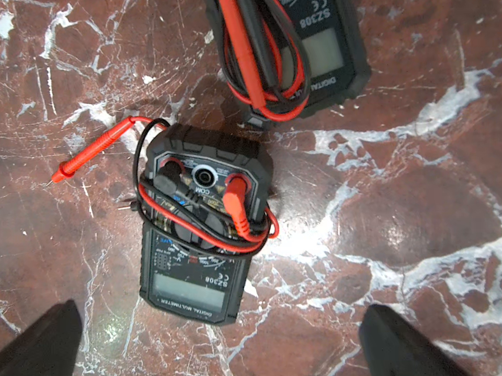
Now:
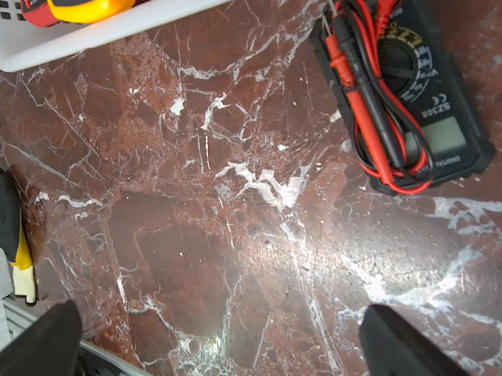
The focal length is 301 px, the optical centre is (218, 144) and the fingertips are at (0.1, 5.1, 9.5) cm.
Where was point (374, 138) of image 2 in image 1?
[244, 46]
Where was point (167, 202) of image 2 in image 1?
[0, 165]
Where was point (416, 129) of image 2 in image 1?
[292, 37]
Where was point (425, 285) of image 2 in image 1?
[304, 231]
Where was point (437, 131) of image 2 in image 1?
[316, 46]
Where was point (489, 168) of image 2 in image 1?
[367, 93]
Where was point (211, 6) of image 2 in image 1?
out of view
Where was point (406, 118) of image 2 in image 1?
[281, 19]
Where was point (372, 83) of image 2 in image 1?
out of view
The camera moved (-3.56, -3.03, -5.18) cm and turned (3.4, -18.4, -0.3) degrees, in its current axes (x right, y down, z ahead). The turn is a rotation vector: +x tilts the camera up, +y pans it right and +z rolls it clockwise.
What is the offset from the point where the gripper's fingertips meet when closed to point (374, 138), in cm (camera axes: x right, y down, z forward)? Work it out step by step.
Match in image 1: (244, 46)
Lens distortion: small
Corrected for the turn = (244, 46) rotated by (-3.4, 18.4, 0.3) degrees = (347, 59)
Parallax in y = 59 − 138 = -79 px
Pixels from centre = 59 − 144 = -85 px
Depth = (focal length × move down − pixels from centre × move ahead) ÷ parallax = (301 × (-3.03) − (-85) × (-5.18)) ÷ (-79) = (-912.03 − 440.3) ÷ (-79) = -1352.33 ÷ (-79) = 17.1 cm
Right of the camera = (x − centre x) × depth ÷ focal length = (374 − 218) × 17.1 ÷ 301 = 8.9 cm
Down from the camera = (y − centre y) × depth ÷ focal length = (138 − 144) × 17.1 ÷ 301 = -0.3 cm
From the fingertips = (right, down, depth) − fingertips = (8.9, -0.3, 17.1) − (0.1, 5.1, 9.5) = (8.8, -5.4, 7.6) cm
If I closed now, would that point be between the fingertips? no
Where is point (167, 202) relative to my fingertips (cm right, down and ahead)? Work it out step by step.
Match in image 1: (0, 165)
Lens distortion: small
Corrected for the turn = (0, 165) rotated by (-3.4, 18.4, 0.3) degrees = (122, 178)
Parallax in x = 122 − 167 = -45 px
Pixels from centre = 122 − 218 = -96 px
Depth = (focal length × move right − pixels from centre × move ahead) ÷ parallax = (301 × (-3.56) − (-96) × (-5.18)) ÷ (-45) = (-1071.56 − 497.28) ÷ (-45) = -1568.84 ÷ (-45) = 34.9 cm
Right of the camera ≈ -5.9 cm
Down from the camera ≈ 6.2 cm
From the fingertips = (right, down, depth) − fingertips = (-5.9, 6.2, 34.9) − (0.1, 5.1, 9.5) = (-6.0, 1.1, 25.4) cm
If I closed now, would that point be between the fingertips? no
